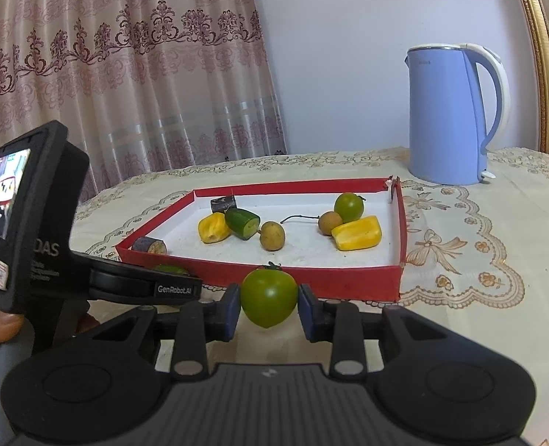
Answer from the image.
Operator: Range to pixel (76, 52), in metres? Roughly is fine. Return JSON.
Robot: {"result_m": 0.69}
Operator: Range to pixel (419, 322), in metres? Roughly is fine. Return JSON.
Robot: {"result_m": 0.07}
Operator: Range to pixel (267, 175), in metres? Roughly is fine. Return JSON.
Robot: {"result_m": 0.57}
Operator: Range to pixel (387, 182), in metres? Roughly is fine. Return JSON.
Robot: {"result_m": 0.34}
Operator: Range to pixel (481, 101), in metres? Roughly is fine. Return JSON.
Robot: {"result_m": 0.31}
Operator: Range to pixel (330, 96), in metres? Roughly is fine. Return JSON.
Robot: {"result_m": 1.19}
